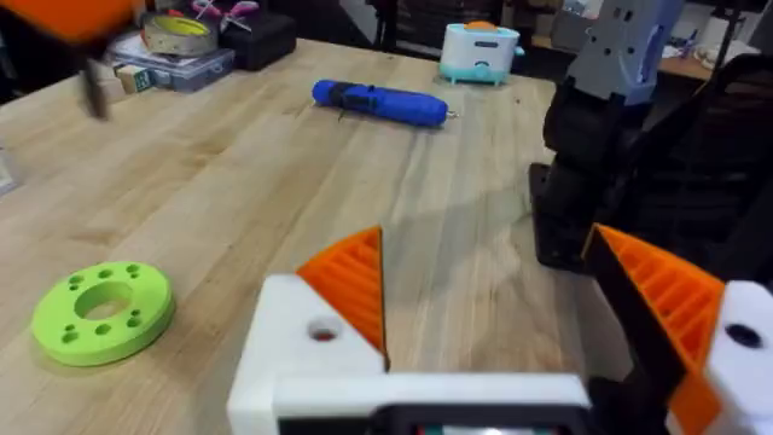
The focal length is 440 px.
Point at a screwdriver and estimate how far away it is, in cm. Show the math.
Pixel: (381, 103)
Edge pixels: (311, 93), (449, 114)
Size in pixels = √((449 - 311)² + (114 - 93)²) = 140 px
Real size ≈ 21.0 cm
Depth = focal length · real size / size in pixels = 440 · 21.0 / 140 = 66.0 cm
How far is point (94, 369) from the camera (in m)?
0.299
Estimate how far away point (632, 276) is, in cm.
16.8
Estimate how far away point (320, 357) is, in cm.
11.7
